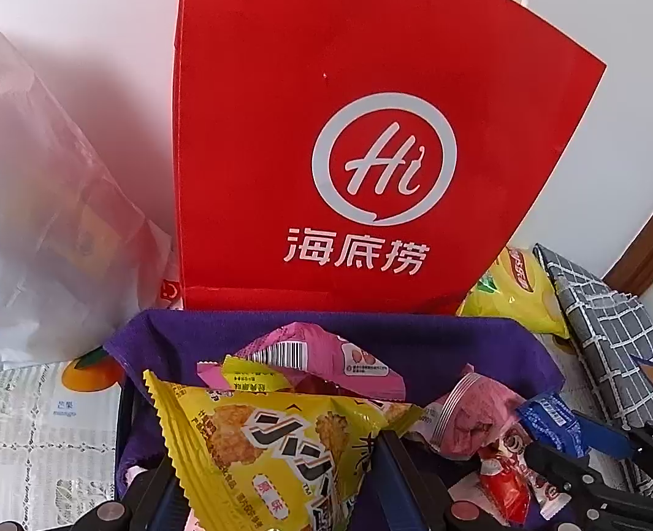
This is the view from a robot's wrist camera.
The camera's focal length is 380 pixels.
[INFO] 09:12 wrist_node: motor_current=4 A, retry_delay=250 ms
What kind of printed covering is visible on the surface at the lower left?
A whitish, patterned table covering
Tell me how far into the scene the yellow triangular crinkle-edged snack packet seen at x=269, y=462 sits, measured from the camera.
It's about 3.1 in away.
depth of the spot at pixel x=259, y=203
I'd estimate 8.2 in.
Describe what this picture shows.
A gripper is at a purple-lined container of colorful wrapped snacks, with a large red bag bearing a white circular logo standing behind it.
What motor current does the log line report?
4 A
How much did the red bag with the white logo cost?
Can't tell from the photo
